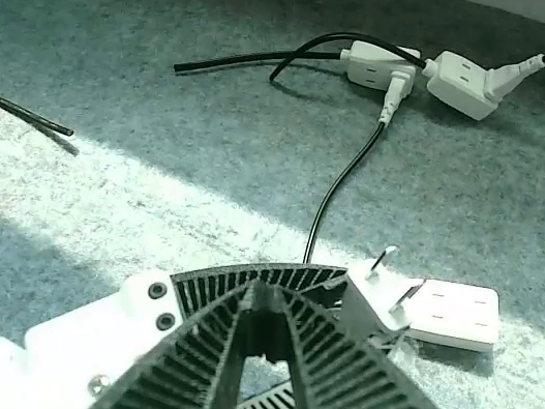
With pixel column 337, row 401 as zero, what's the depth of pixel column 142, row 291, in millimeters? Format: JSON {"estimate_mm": 59}
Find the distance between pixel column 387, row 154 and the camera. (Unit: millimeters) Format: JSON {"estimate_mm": 316}
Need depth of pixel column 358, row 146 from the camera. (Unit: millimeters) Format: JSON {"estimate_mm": 320}
